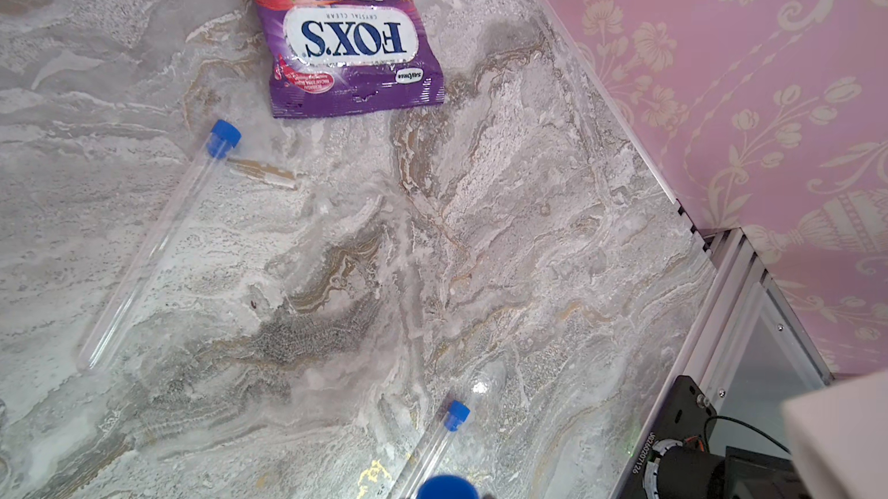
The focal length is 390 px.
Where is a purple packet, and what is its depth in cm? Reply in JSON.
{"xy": [354, 61], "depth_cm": 27.6}
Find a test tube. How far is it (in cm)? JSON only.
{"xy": [108, 334], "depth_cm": 22.5}
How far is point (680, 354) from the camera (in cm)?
43.6
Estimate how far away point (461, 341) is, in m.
0.322
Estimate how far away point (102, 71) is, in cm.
23.5
